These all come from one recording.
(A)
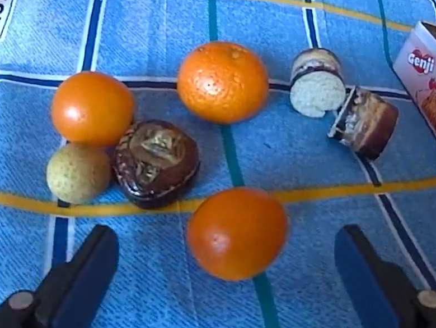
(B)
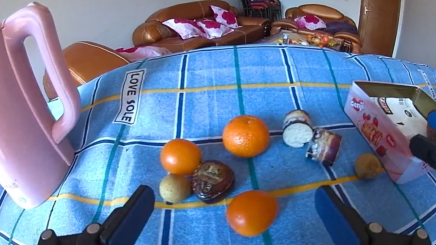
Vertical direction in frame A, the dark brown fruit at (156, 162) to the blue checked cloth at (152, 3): up.
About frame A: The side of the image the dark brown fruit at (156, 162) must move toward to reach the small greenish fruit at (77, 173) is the left.
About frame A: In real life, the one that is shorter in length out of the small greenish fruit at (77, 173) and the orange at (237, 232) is the small greenish fruit.
